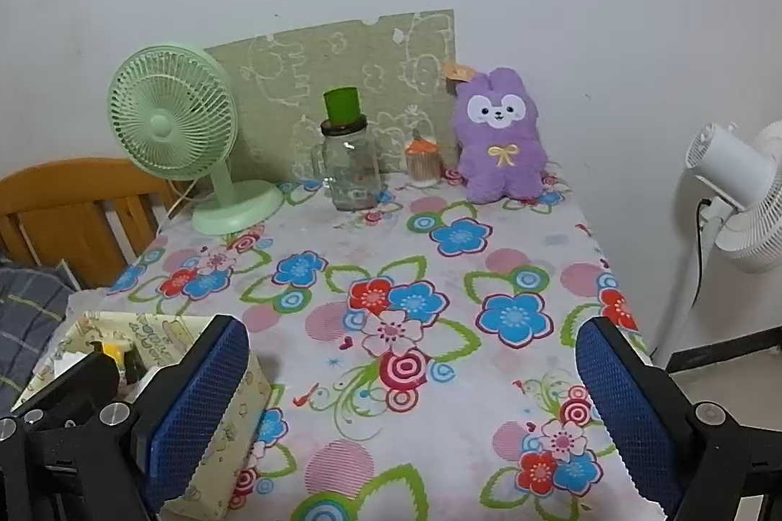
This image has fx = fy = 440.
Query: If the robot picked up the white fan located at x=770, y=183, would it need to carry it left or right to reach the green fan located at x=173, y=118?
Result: Left
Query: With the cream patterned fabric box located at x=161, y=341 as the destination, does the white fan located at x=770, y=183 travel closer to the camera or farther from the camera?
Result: Closer
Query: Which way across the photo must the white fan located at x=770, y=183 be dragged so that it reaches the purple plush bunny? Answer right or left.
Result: Left
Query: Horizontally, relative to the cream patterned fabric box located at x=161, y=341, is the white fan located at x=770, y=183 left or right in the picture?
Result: Right
